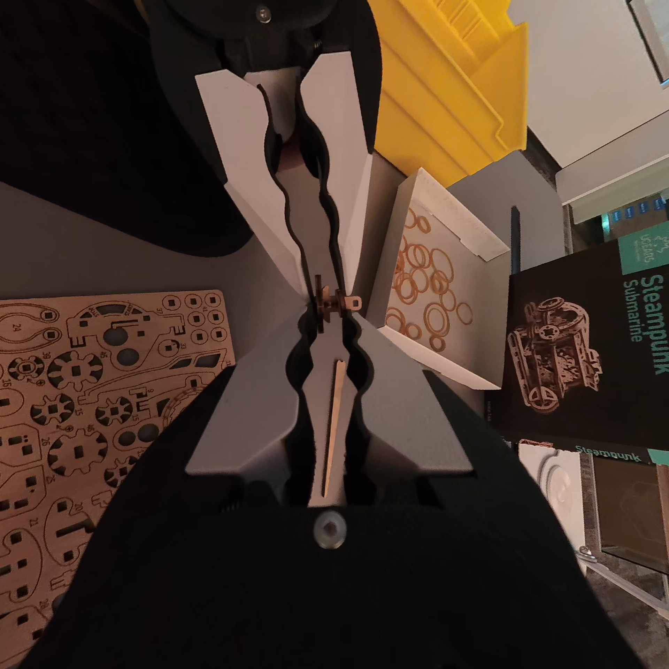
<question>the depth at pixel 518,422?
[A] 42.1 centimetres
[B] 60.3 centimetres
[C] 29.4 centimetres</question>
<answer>C</answer>
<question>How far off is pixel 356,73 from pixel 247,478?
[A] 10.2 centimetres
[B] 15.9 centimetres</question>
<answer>B</answer>
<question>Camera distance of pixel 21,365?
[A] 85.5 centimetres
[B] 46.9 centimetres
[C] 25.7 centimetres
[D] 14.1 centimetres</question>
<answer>D</answer>
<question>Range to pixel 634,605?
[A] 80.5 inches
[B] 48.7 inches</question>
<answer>A</answer>
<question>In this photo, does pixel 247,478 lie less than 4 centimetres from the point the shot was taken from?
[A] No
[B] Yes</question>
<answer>A</answer>
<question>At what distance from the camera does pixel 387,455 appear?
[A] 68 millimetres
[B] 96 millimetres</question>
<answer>A</answer>
